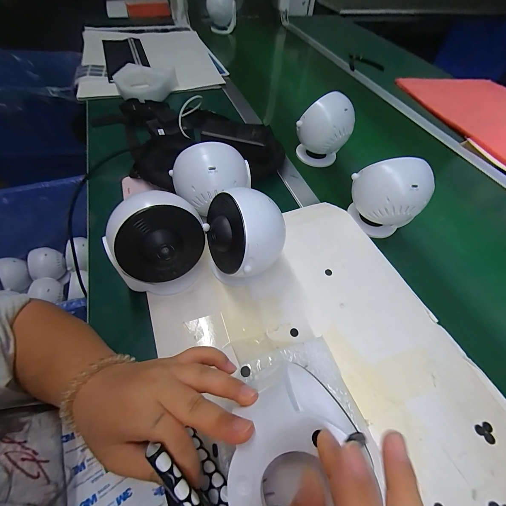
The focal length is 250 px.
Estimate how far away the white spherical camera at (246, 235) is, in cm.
31.1
